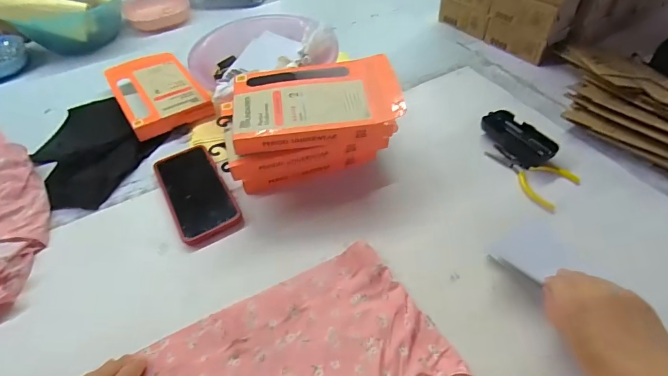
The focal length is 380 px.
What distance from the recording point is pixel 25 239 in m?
0.48

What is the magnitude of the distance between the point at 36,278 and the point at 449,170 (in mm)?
542

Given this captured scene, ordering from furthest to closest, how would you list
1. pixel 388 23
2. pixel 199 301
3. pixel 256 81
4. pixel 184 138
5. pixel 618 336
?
1. pixel 388 23
2. pixel 184 138
3. pixel 256 81
4. pixel 199 301
5. pixel 618 336

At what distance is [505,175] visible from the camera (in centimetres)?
52.7

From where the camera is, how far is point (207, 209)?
50.5 cm

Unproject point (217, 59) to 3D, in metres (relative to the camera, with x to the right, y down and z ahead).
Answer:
(-0.207, -0.229, 0.680)

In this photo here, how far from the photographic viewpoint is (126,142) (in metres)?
0.61

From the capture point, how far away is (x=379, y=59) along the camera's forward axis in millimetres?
517

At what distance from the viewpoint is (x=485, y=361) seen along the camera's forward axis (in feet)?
1.23

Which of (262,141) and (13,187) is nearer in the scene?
(262,141)

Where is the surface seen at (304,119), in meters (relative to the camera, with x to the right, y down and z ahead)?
(-0.035, -0.084, 0.466)

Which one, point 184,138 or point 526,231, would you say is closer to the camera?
point 526,231

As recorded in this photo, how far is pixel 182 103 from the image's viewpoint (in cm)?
62.7

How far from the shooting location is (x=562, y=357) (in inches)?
14.40

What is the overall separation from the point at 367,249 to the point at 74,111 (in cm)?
57.6

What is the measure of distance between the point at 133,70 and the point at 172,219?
0.36 m

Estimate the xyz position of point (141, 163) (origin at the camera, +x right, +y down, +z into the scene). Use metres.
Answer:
(-0.298, -0.038, 0.592)

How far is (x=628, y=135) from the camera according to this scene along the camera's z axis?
532 mm

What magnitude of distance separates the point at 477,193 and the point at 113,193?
507mm

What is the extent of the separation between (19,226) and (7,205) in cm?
3.9

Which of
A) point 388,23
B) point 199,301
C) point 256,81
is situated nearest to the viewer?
point 199,301

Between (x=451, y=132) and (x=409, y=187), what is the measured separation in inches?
4.88

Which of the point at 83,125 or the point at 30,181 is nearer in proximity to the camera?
the point at 30,181
